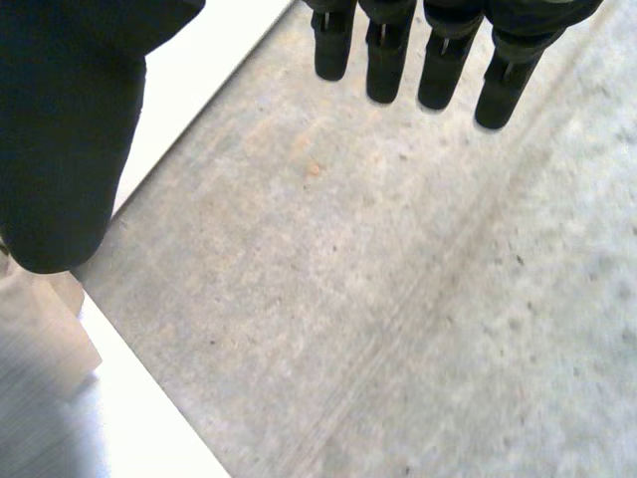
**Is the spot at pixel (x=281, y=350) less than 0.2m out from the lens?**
No.

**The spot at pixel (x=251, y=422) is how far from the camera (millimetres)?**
514mm.

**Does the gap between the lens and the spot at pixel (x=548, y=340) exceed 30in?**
No.

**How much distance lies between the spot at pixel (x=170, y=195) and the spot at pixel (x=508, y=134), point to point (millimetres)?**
582mm.

